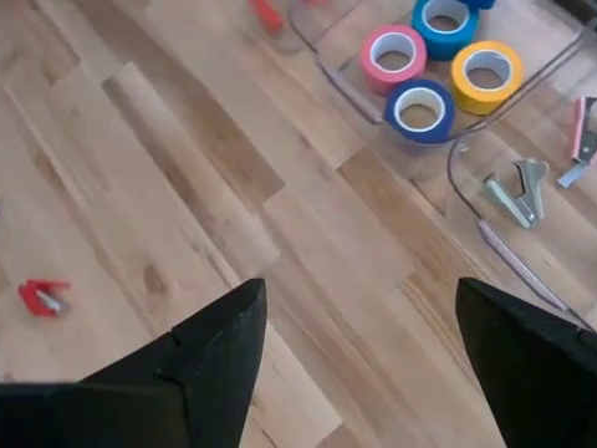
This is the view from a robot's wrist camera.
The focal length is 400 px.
| distance camera to the point at (152, 400) | 2.0 inches |
| dist the point at (156, 270) to the point at (55, 193) | 5.8 inches |
| estimated 3D distance, the point at (34, 243) to the point at (264, 421) | 11.5 inches |
| the point at (156, 270) camera distance | 15.5 inches |
| the point at (55, 193) distance from lens | 17.2 inches |
| front-most of the point at (264, 421), the point at (245, 152) | the point at (264, 421) |
| the point at (152, 400)–the point at (123, 103) distance | 18.0 inches |
| estimated depth of the point at (123, 103) | 17.6 inches |
